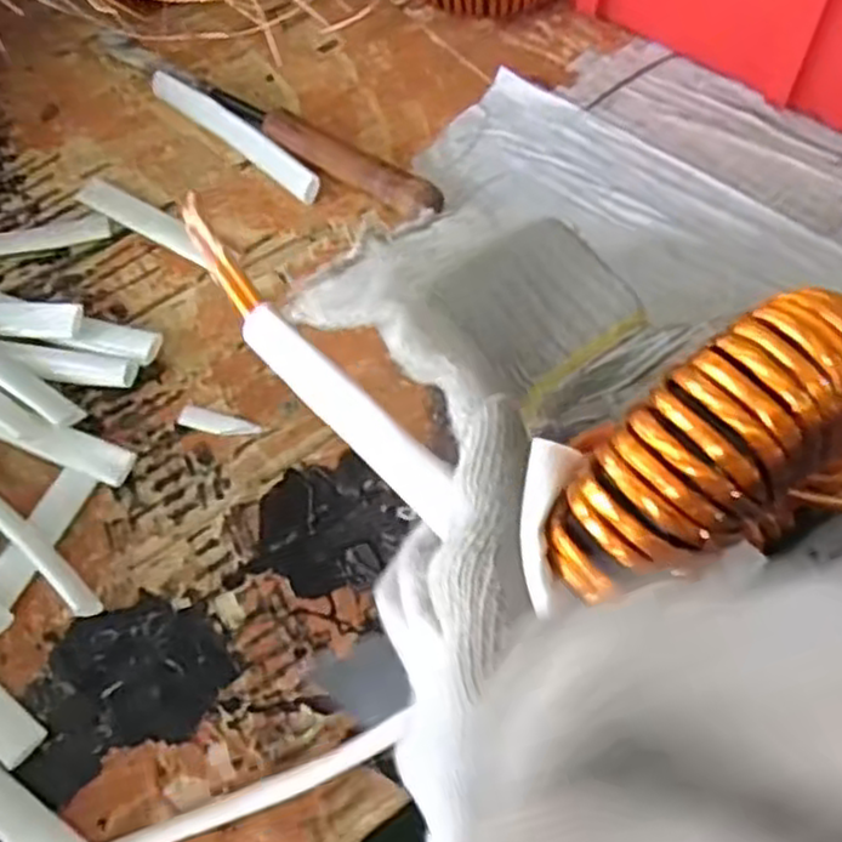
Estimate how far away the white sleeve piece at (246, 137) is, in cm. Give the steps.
Edges: (153, 73), (318, 194)
True size: about 12.2 cm
Apparent size = sqrt((318 - 153)^2 + (194 - 73)^2) = 205 px
Focal length: about 870 px
Distance = focal length * true size / apparent size = 870 * 12.2 / 205 = 51.8 cm
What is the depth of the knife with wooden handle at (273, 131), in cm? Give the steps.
Edges: (103, 44), (440, 212)
True size: about 22.6 cm
Apparent size = sqrt((440 - 103)^2 + (212 - 44)^2) = 377 px
Distance = focal length * true size / apparent size = 870 * 22.6 / 377 = 52.2 cm
